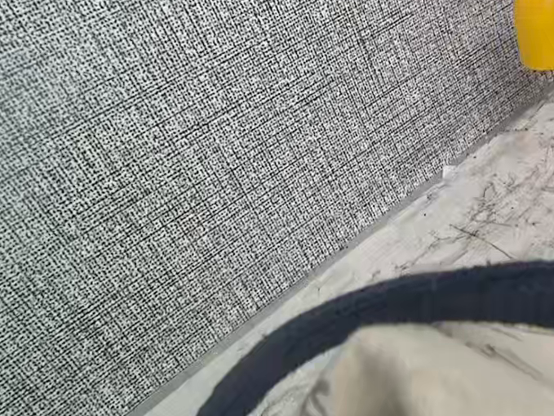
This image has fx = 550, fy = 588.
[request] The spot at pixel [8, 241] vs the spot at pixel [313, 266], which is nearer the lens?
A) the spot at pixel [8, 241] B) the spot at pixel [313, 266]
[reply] A
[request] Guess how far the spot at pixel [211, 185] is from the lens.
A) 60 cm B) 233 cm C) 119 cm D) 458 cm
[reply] A
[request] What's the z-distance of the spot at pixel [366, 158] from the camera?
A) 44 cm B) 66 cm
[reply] B
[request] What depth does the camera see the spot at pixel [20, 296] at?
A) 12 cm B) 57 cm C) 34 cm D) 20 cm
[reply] B
